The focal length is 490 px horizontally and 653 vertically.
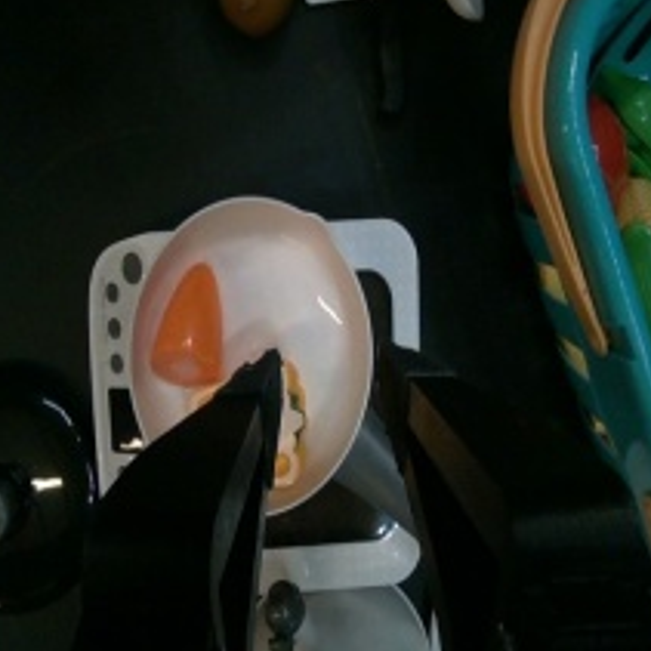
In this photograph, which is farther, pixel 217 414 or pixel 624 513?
pixel 217 414

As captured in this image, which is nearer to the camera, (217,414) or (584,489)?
(584,489)

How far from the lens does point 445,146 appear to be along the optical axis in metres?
0.286

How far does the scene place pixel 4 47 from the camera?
274mm

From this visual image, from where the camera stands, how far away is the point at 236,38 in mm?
279

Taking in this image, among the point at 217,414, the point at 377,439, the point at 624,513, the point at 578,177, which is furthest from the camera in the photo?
the point at 377,439

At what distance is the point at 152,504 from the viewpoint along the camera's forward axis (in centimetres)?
7.6

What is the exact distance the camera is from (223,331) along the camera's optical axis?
0.819ft

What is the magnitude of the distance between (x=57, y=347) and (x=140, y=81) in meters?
0.128

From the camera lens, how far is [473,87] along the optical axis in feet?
0.939

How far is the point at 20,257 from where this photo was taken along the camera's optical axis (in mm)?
277

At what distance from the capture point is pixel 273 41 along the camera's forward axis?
0.280 meters

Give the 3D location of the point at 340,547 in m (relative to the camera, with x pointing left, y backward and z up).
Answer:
(-0.009, -0.276, -0.094)

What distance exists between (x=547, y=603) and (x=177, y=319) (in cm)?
20.0

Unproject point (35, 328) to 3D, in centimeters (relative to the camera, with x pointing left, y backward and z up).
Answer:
(17.2, -27.9, -0.1)

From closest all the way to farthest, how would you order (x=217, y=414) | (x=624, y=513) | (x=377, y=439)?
(x=624, y=513)
(x=217, y=414)
(x=377, y=439)

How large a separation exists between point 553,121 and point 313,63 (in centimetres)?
15.4

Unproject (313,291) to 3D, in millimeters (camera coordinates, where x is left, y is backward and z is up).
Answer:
(6, -248, 13)

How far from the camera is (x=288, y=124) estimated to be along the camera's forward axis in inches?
11.12

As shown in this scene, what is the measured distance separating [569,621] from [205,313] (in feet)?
0.653

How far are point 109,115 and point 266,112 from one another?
93 mm

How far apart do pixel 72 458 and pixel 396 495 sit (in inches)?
7.13
